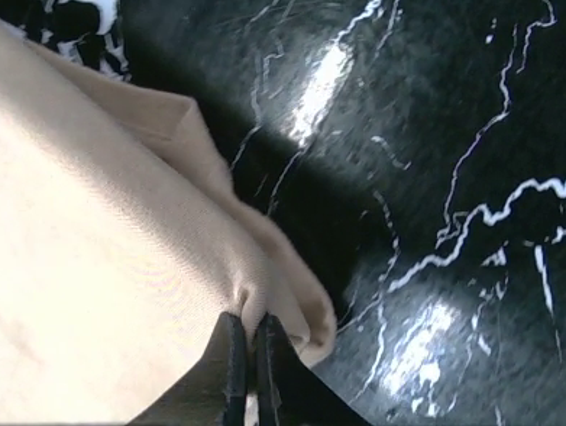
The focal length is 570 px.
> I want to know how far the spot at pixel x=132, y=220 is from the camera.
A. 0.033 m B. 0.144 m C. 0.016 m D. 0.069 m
B. 0.144 m
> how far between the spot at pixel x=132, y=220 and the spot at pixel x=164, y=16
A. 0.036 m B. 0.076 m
B. 0.076 m
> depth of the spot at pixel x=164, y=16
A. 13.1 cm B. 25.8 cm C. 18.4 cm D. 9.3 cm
C. 18.4 cm
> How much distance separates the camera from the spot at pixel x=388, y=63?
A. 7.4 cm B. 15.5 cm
B. 15.5 cm
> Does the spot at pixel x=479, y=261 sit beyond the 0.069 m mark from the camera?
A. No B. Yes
B. Yes
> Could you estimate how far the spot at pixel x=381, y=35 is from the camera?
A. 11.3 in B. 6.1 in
B. 6.1 in
